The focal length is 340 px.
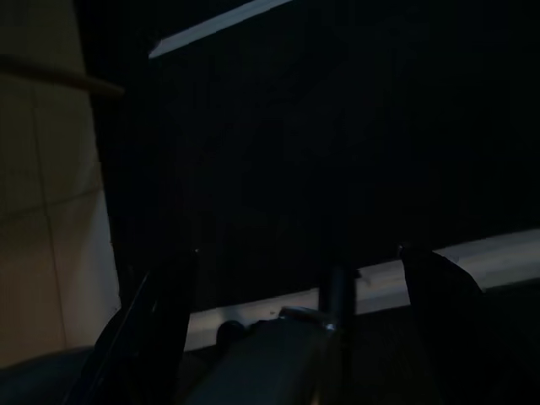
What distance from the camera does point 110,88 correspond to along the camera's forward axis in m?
0.78

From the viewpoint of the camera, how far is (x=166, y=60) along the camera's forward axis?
30.35 inches

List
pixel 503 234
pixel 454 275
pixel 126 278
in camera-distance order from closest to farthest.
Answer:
pixel 454 275, pixel 503 234, pixel 126 278

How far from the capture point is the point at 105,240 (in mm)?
784

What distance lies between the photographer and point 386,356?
0.57 metres

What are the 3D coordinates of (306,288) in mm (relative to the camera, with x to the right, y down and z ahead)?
(66, 167, 623)

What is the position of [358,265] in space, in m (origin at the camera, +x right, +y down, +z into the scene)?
(0.155, 0.121, 0.602)

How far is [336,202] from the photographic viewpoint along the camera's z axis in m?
0.62

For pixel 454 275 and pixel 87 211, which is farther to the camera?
pixel 87 211

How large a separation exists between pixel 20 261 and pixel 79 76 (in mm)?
499

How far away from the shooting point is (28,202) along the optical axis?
2.847 feet

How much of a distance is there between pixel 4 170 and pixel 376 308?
0.98 meters

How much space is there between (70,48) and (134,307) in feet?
3.29

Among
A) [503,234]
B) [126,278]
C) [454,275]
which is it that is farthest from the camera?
[126,278]

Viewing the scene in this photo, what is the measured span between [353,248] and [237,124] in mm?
333

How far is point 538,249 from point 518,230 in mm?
38

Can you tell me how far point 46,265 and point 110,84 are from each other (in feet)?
1.52

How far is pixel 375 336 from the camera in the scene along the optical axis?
577mm

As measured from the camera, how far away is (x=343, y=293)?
22.68 inches

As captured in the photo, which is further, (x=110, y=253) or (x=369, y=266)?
(x=110, y=253)

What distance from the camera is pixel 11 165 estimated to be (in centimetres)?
89.8

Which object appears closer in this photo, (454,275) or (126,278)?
(454,275)

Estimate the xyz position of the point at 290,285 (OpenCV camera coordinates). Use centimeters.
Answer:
(3.7, 16.5, 63.2)
